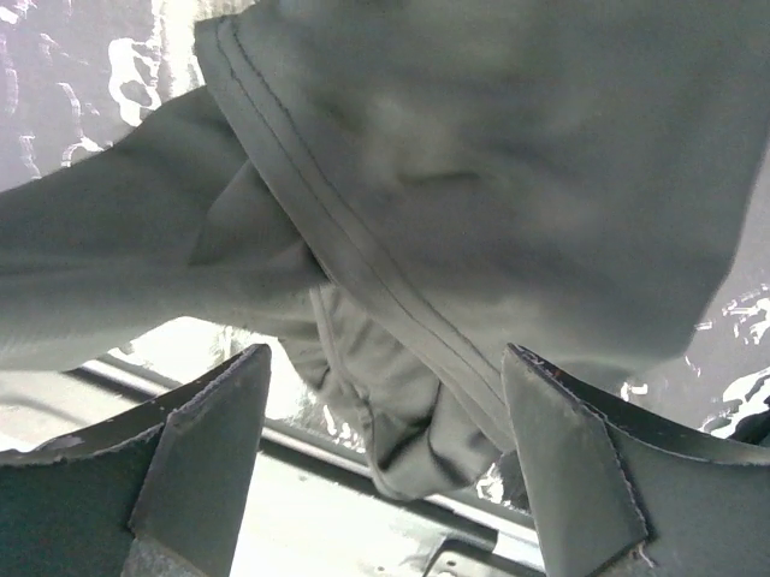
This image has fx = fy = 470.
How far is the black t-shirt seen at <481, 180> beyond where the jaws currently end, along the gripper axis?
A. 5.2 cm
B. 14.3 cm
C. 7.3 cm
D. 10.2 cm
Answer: C. 7.3 cm
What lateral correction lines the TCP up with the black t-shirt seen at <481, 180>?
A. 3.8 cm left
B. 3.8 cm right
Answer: B. 3.8 cm right
